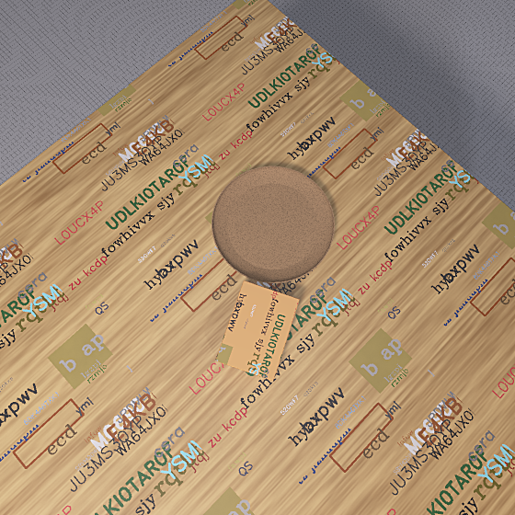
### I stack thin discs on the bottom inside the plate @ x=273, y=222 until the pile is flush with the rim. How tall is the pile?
around 1.2 centimeters

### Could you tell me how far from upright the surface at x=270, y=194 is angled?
around 90 degrees

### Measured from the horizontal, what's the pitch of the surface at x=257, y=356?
around 0 degrees

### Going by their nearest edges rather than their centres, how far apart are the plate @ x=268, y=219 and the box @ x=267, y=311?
around 0.7 centimeters

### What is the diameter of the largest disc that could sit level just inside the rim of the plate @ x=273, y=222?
around 17.1 centimeters

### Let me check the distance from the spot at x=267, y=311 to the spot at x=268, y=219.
around 13.9 centimeters

